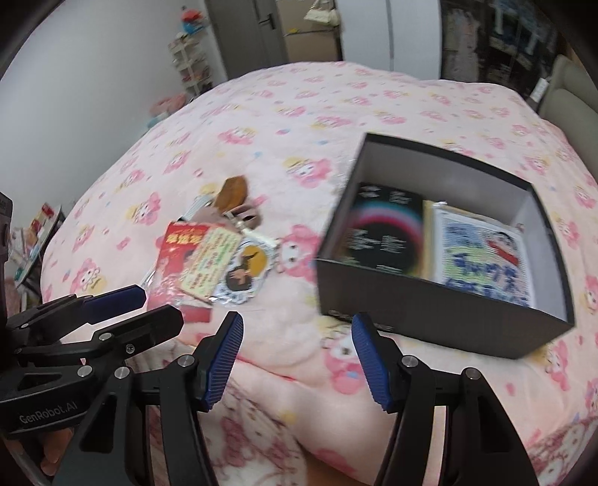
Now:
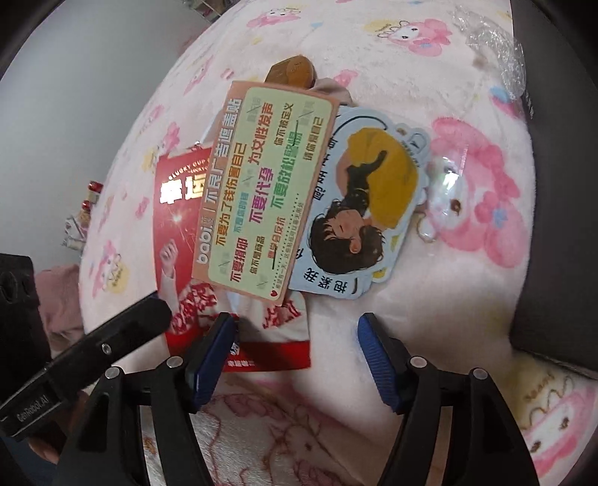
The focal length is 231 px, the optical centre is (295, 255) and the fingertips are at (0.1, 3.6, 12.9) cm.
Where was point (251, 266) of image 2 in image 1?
[200, 284]
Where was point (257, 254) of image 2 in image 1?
[204, 280]
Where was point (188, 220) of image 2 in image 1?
[176, 261]
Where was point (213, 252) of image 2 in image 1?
[187, 276]
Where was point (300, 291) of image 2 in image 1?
[217, 296]
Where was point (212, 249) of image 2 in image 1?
[186, 276]
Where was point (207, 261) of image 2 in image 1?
[183, 280]
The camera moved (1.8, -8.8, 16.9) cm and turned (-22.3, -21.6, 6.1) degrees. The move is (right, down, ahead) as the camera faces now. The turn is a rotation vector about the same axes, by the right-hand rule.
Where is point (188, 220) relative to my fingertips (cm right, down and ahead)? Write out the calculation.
Same point in image 1: (176, 261)
Lens distortion: too large to triangulate
Depth by eye ≈ 12.3 cm
Right of the camera ≈ -6.3 cm
Down from the camera ≈ -2.1 cm
Offset = (right, down, depth) − fingertips = (-6.3, -2.1, 12.3) − (0.1, 3.6, 12.9) = (-6.4, -5.7, -0.6) cm
If I closed now, would that point be between the fingertips? no
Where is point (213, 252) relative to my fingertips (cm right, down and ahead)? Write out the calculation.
Same point in image 1: (187, 276)
Lens distortion: small
Corrected for the turn = (187, 276) rotated by (22.3, 21.6, -6.1) degrees = (278, 192)
Shift in x = 278 − 213 = 65 px
Pixels from centre = 278 − 295 = -17 px
Depth = (focal length × move right − pixels from centre × move ahead) ÷ shift = (231 × 1.8 − (-17) × 16.9) ÷ 65 = (415.8 − (-287.3)) ÷ 65 = 703.1 ÷ 65 = 10.8 cm
Right of the camera ≈ -4.0 cm
Down from the camera ≈ -0.2 cm
Offset = (right, down, depth) − fingertips = (-4.0, -0.2, 10.8) − (0.1, 3.6, 12.9) = (-4.1, -3.8, -2.1) cm
If I closed now, would that point be between the fingertips? no
